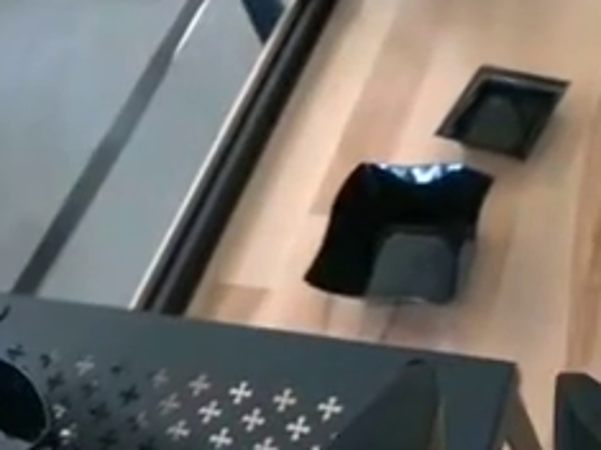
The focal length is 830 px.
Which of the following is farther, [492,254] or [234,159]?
[234,159]

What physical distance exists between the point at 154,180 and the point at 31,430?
171.6cm

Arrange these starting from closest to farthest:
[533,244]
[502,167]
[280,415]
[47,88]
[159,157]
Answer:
[280,415], [533,244], [502,167], [159,157], [47,88]

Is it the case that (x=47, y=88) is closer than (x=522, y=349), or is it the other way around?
(x=522, y=349)

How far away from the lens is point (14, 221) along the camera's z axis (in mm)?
2057

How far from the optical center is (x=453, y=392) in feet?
0.768

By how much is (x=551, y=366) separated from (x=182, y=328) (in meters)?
0.193

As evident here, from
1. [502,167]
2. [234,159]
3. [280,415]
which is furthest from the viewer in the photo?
[234,159]

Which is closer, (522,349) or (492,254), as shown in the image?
(522,349)

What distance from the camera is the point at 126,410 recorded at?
0.911 feet

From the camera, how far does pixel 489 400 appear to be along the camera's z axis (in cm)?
22.9

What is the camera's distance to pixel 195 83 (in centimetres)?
211.7

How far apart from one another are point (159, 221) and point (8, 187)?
49.6cm

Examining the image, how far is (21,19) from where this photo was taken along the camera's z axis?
262.9cm

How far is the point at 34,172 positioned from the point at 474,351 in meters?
1.884

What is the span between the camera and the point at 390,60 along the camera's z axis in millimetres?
571

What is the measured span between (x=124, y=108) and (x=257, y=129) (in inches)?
65.68

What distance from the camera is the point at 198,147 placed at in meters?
1.965

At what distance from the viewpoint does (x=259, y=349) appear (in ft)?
0.891

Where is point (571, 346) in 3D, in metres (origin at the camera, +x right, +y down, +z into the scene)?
(0.134, 0.060, 0.392)

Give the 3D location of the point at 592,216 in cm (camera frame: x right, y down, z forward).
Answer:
(15.8, -0.5, 43.1)

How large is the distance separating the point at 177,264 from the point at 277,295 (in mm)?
66

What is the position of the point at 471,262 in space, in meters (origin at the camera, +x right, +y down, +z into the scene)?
(0.094, 0.020, 0.445)
